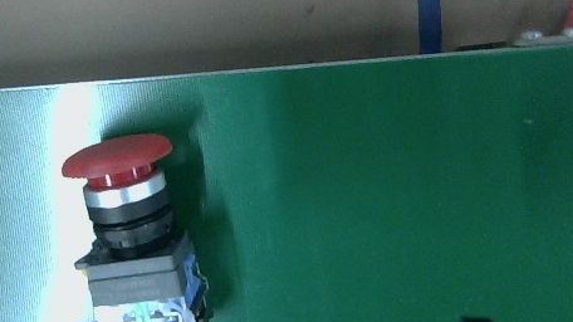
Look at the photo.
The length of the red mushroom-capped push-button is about 0.039 m.
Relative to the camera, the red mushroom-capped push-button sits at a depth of 0.203 m.
